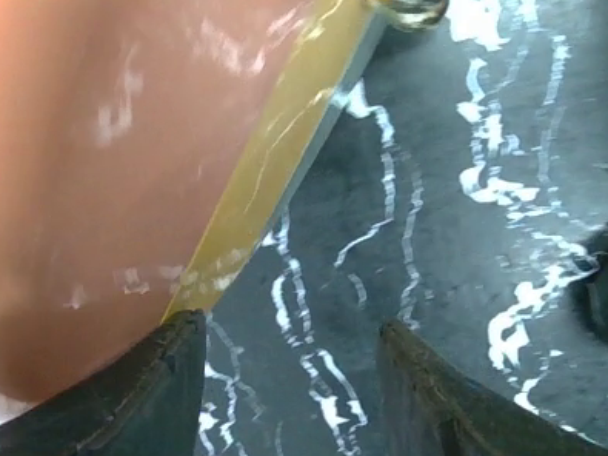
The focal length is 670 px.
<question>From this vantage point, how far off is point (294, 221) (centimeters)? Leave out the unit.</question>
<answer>30.6</answer>
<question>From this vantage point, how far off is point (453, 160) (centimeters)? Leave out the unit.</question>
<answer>28.9</answer>
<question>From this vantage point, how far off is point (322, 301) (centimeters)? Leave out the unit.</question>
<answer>31.3</answer>
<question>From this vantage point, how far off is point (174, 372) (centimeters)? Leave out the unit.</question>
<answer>11.7</answer>
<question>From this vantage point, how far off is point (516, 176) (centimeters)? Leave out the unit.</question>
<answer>28.5</answer>
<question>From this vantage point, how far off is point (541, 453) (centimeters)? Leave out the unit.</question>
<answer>7.7</answer>
